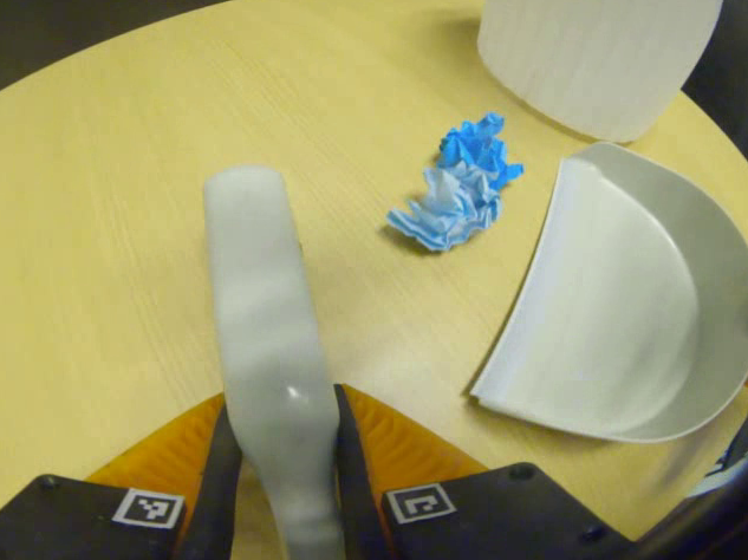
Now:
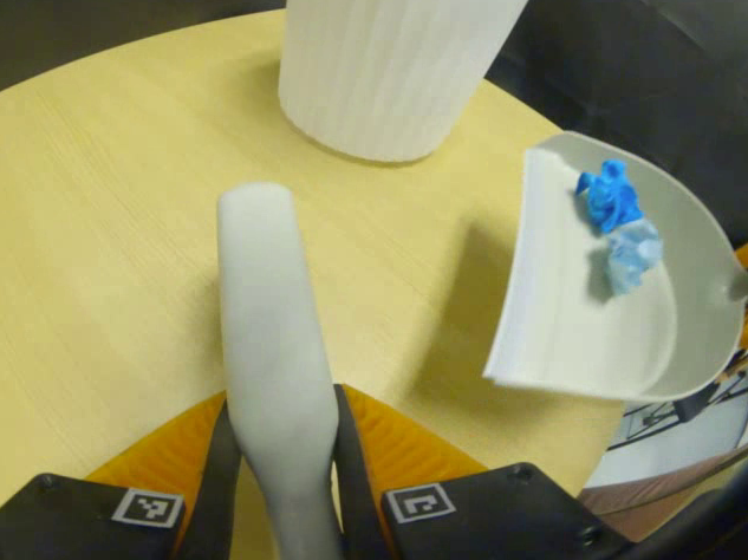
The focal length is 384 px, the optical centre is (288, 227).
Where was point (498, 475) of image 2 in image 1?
on the gripper
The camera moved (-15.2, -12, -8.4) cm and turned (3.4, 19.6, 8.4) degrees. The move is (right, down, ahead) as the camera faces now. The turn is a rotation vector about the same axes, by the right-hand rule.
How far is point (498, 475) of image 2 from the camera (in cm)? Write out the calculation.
In image 1: it moves with the camera, so can't triangulate
Depth by eye ≈ 6.6 cm
